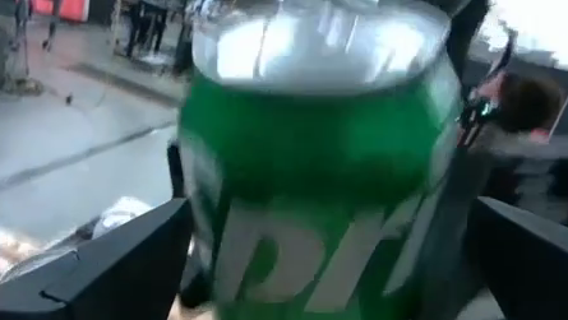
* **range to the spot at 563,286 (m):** 0.07
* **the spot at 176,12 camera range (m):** 5.49
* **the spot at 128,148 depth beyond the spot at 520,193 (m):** 3.05
